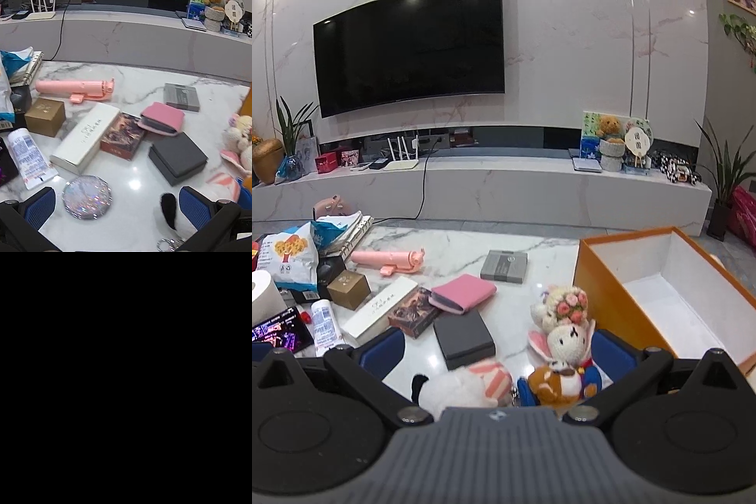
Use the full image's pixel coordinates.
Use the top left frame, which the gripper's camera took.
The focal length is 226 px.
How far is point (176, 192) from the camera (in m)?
0.337
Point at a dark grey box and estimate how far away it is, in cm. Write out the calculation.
Location: (178, 158)
Opposite edges: (161, 137), (193, 176)
Size in the image = √((193 − 161)² + (176 − 137)²) = 50 px
Real size ≈ 8.4 cm
Depth = focal length × real size ÷ size in the image = 226 × 8.4 ÷ 50 = 38.0 cm
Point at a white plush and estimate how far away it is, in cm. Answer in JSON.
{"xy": [168, 205], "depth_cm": 28.1}
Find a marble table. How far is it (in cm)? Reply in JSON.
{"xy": [135, 234], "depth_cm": 28.7}
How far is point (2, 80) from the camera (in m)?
0.374
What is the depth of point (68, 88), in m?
0.479
